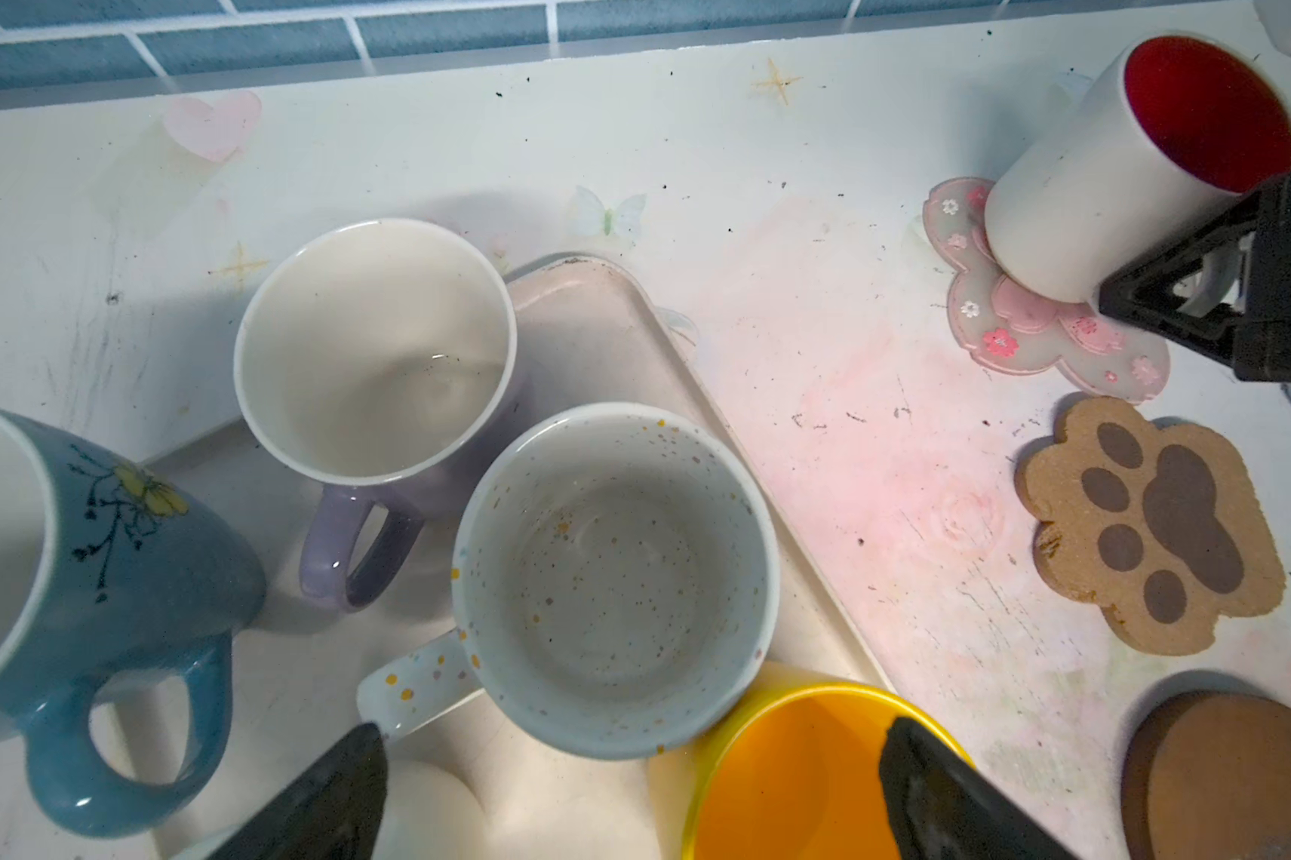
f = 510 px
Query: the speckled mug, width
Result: roughly 8.5 centimetres
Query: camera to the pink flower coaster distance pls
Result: roughly 27.9 centimetres
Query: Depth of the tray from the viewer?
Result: roughly 26.5 centimetres
